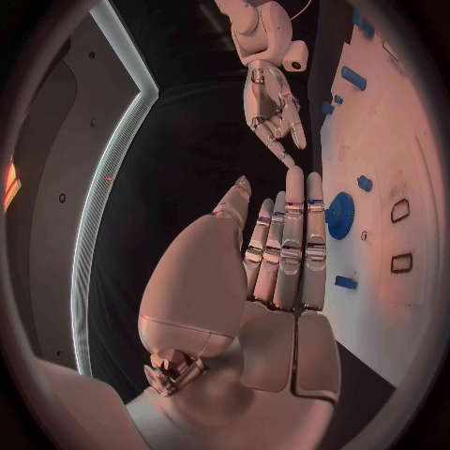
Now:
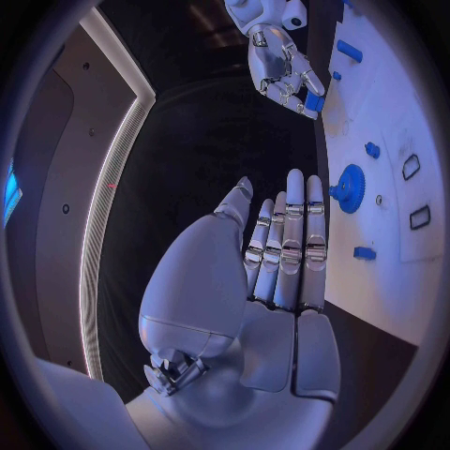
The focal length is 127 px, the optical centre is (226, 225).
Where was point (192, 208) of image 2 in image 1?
[188, 210]
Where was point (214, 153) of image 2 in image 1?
[212, 157]
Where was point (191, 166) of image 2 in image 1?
[189, 168]
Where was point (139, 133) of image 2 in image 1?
[139, 128]
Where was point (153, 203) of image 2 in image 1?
[149, 201]
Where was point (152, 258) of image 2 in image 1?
[146, 255]
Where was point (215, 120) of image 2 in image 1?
[215, 123]
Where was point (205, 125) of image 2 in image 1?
[206, 127]
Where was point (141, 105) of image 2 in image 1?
[143, 100]
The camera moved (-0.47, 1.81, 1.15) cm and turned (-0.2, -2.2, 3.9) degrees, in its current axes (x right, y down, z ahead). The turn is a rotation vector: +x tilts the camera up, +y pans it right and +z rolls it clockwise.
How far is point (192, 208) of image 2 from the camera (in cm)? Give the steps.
Match in image 1: (188, 210)
Lens distortion: small
Without the rotation = (188, 210) rotated by (0.2, 2.2, -3.9) degrees = (192, 212)
Shift in y = 212 - 208 = 4 px, too small to triangulate
Estimated depth ~ 66.4 cm
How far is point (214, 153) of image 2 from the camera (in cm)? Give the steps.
Match in image 1: (212, 157)
Lens distortion: too large to triangulate
Estimated depth ~ 69.5 cm
